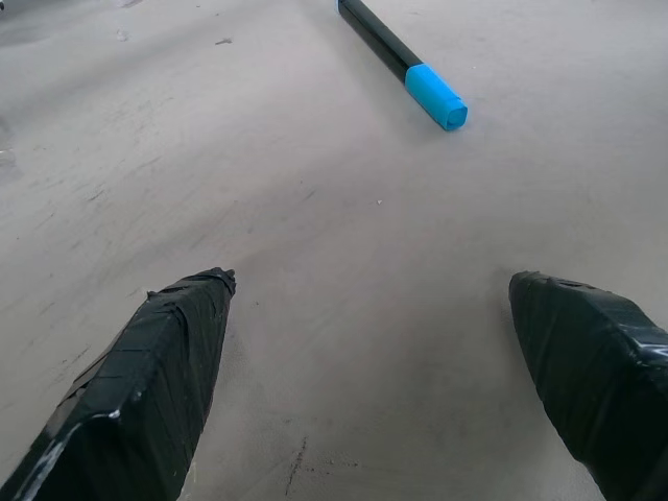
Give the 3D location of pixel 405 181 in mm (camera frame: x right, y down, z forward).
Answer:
(25, -22, 130)

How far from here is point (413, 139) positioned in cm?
14.1

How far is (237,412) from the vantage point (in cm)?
9.2

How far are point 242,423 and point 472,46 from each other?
0.166m

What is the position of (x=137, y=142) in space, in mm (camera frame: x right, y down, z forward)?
(-73, -41, 156)

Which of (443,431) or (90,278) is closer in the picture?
(443,431)

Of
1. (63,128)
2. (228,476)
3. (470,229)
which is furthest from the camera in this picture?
(63,128)

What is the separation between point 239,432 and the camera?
8.9 cm

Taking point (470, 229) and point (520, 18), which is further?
point (520, 18)

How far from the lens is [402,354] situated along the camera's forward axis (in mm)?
97

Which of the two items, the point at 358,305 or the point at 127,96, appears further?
the point at 127,96

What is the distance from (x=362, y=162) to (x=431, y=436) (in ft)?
0.283

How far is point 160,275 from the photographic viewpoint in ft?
0.387

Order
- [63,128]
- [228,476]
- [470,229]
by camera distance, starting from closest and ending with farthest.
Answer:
[228,476], [470,229], [63,128]

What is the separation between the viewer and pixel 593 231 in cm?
11.2

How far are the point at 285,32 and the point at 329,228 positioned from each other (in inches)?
4.77

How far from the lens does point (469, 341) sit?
97 mm

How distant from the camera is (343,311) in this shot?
0.344ft

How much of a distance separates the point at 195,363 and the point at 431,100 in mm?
118

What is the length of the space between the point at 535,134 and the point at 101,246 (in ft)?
0.479

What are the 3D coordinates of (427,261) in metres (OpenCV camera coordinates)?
(0.027, 0.003, 0.112)

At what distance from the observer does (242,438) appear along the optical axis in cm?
8.9

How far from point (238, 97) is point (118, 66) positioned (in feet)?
0.236
